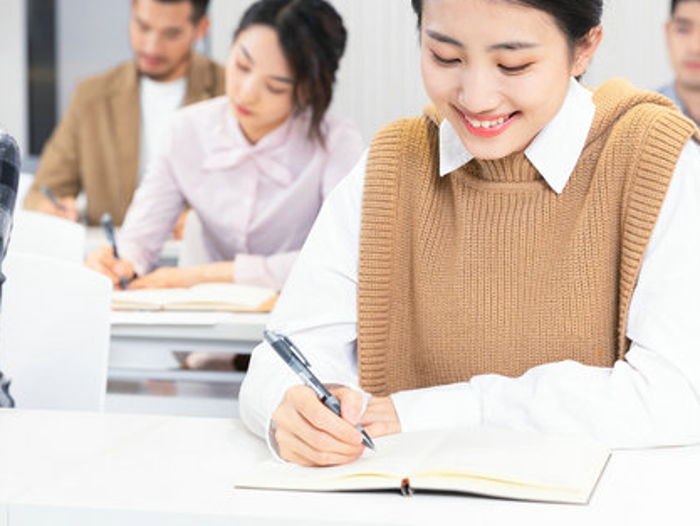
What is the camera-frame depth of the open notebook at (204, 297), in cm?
236.1
